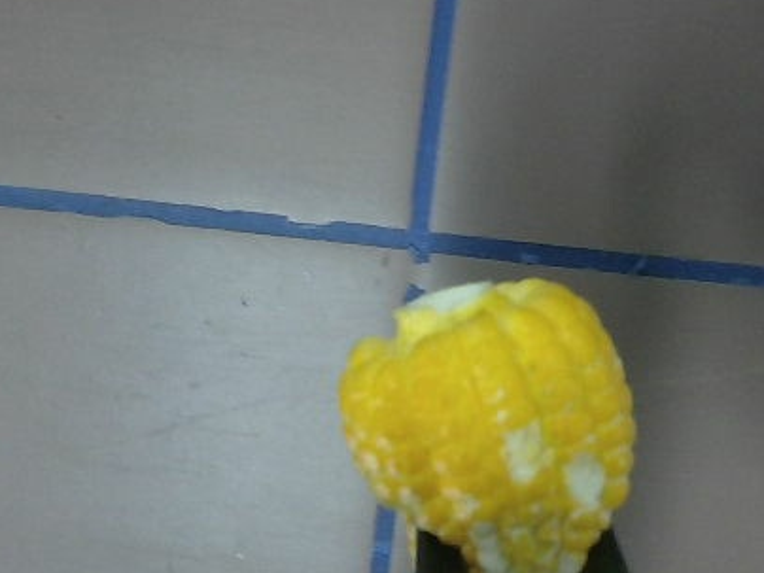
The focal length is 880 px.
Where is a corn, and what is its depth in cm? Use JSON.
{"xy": [488, 424], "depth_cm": 13.2}
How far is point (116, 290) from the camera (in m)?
0.418
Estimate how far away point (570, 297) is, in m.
0.149
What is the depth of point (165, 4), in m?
0.397
